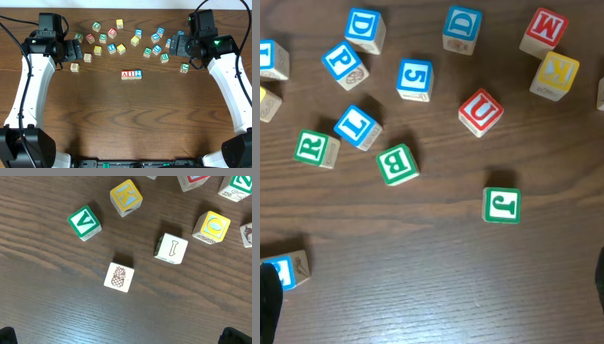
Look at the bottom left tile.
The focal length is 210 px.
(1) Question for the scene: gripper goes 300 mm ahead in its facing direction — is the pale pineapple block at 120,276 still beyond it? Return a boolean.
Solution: False
